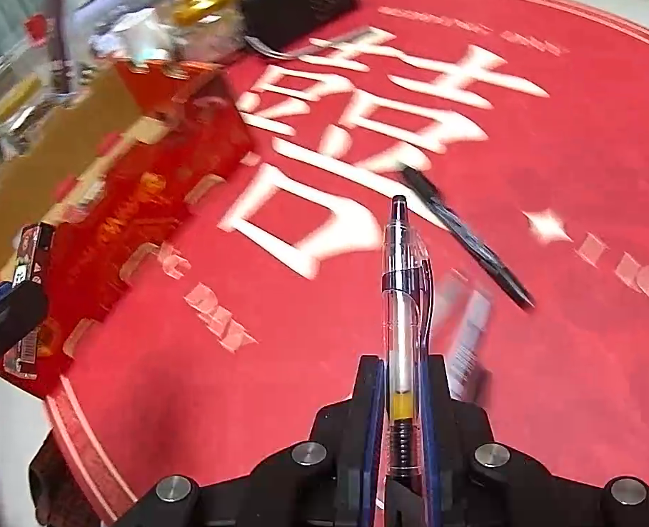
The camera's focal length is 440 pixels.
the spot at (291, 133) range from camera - 381 mm
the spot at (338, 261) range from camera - 280 mm
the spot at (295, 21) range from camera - 484 mm
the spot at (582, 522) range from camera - 57 mm
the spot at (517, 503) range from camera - 59 mm
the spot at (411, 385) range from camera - 114 mm
